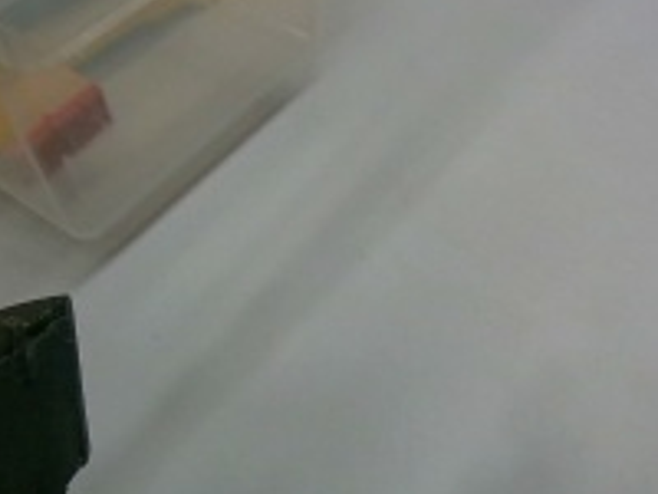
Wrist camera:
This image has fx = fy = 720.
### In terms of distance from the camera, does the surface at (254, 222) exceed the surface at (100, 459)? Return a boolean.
True

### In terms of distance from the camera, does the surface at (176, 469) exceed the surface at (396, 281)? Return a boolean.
False

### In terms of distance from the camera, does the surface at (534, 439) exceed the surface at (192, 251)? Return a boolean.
False

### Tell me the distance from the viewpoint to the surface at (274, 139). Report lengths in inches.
10.4 in

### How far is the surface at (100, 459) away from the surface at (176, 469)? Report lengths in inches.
0.8 in

